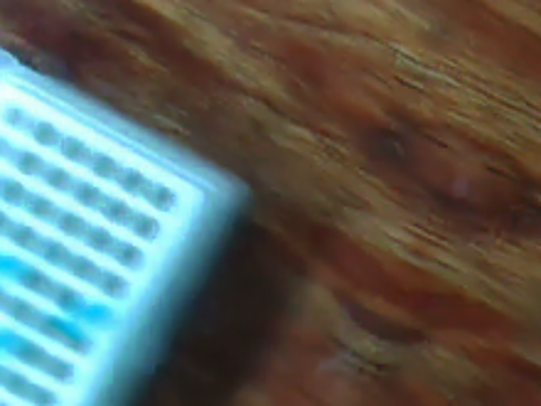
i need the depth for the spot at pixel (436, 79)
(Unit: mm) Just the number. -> 396
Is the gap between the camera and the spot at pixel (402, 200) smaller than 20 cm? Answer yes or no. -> No.
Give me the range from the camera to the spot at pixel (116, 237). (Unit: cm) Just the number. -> 35.6
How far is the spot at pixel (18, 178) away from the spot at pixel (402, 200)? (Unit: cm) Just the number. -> 13.2
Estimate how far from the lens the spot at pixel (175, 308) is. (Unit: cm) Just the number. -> 40.3
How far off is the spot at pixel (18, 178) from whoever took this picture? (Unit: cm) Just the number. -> 35.9
